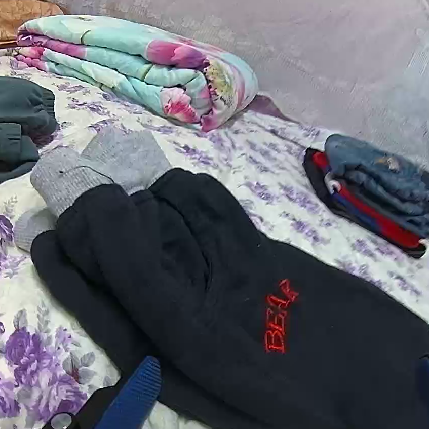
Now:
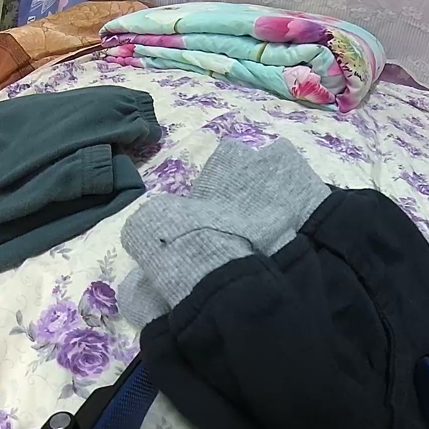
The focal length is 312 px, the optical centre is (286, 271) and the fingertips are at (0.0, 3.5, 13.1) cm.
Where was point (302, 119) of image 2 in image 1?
[167, 132]
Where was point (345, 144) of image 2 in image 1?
[199, 154]
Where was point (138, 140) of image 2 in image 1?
[38, 128]
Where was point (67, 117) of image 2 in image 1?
out of view
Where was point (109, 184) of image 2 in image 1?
[17, 154]
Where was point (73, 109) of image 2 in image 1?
out of view
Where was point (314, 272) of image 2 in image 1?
[153, 209]
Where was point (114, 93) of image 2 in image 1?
[28, 86]
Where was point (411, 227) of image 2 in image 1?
[232, 201]
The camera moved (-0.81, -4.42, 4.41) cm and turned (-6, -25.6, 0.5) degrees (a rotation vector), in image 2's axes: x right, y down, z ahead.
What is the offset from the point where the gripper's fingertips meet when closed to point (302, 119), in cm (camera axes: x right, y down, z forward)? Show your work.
Match in image 1: (167, 132)
Lens distortion: too large to triangulate
Estimated depth: about 28.7 cm
Right of the camera: about 1.6 cm
Down from the camera: about -15.3 cm
From the fingertips = (right, down, depth) - fingertips = (1.6, -15.3, 28.7) - (0.0, 3.5, 13.1) = (1.6, -18.8, 15.6) cm
Between the fingers? no
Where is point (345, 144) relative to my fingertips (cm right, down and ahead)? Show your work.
Match in image 1: (199, 154)
Lens distortion: large, but it mostly cancels out here
With the camera's turn undone = (199, 154) rotated by (6, 25.6, -0.5) degrees = (339, 118)
Shift in y = 118 - 144 = -26 px
Pixels from centre = 118 - 271 = -153 px
Depth = (focal length * move down - pixels from centre * move ahead) / shift = (312 * (-4.42) - (-153) * 4.41) / (-26) = (-1379.04 - (-674.73)) / (-26) = -704.31 / (-26) = 27.1 cm
Right of the camera: about 5.5 cm
Down from the camera: about -11.8 cm
From the fingertips = (right, down, depth) - fingertips = (5.5, -11.8, 27.1) - (0.0, 3.5, 13.1) = (5.5, -15.3, 14.0) cm
Between the fingers? no
